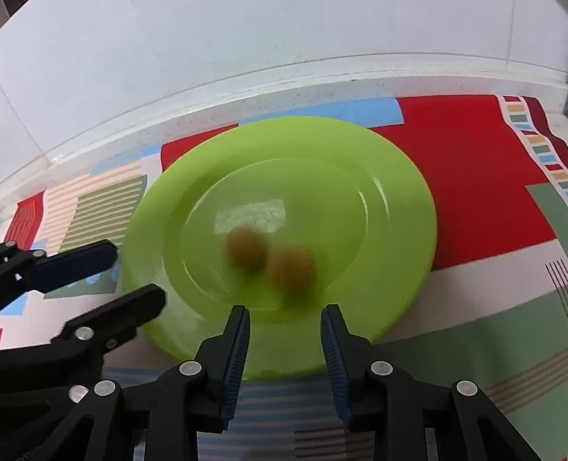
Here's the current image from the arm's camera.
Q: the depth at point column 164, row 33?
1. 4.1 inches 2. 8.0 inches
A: 2. 8.0 inches
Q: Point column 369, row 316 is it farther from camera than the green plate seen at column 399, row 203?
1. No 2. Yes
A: 1. No
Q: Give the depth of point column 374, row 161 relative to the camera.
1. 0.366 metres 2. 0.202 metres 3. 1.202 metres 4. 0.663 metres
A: 2. 0.202 metres
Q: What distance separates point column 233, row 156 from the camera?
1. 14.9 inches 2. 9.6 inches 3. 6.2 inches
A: 2. 9.6 inches
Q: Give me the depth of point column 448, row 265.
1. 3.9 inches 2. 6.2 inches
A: 2. 6.2 inches
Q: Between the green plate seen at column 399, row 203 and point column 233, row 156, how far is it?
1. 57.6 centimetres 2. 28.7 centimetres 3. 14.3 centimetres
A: 3. 14.3 centimetres
